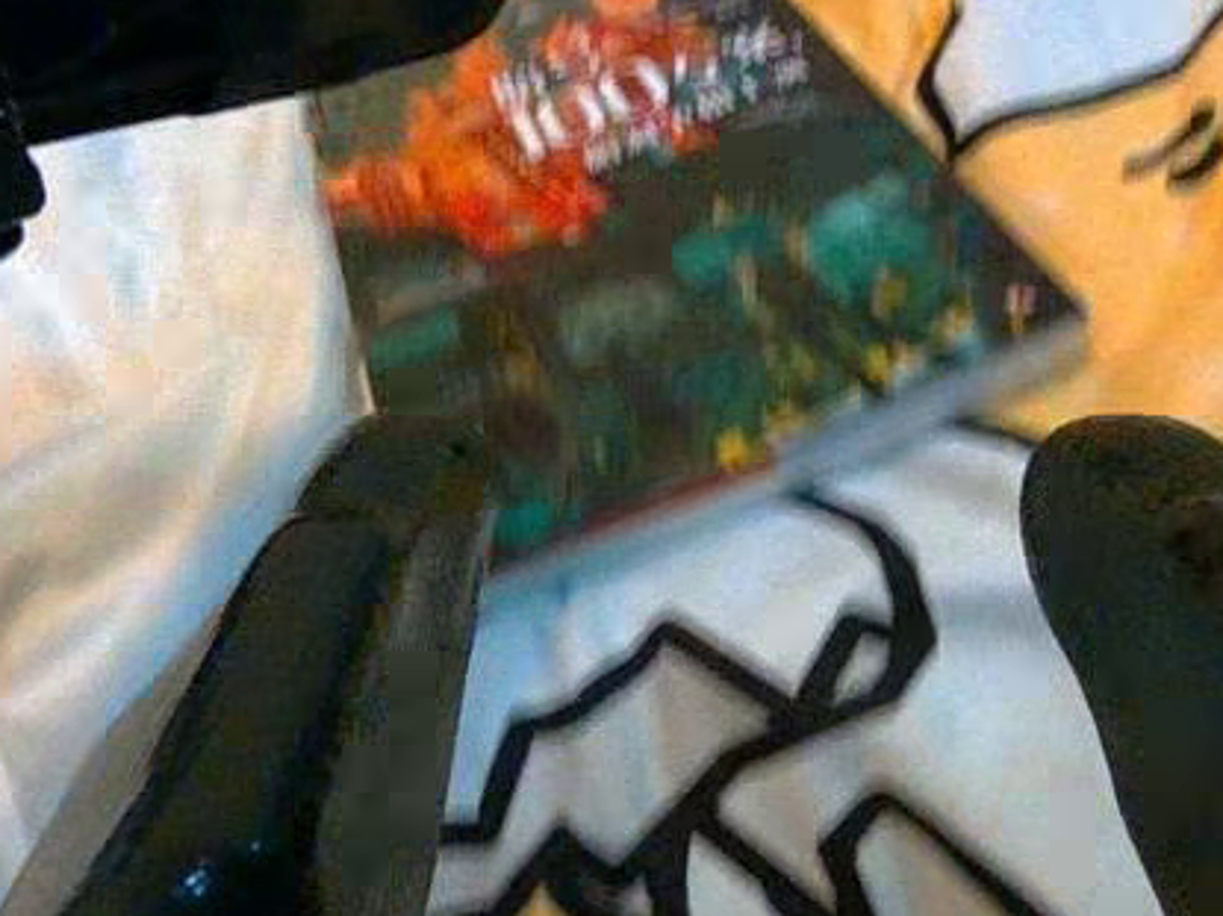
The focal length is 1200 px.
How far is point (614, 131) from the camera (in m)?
0.31
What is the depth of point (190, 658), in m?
0.07
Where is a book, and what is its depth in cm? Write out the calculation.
Pixel: (649, 242)
Edge pixels: (365, 373), (905, 128)
Size in the image = √((905 − 365)² + (373 − 128)²) = 593 px
Actual size ≈ 13.7 cm
Distance from the camera = focal length × actual size ÷ size in the image = 1200 × 13.7 ÷ 593 = 27.7 cm
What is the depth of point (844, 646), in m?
0.20
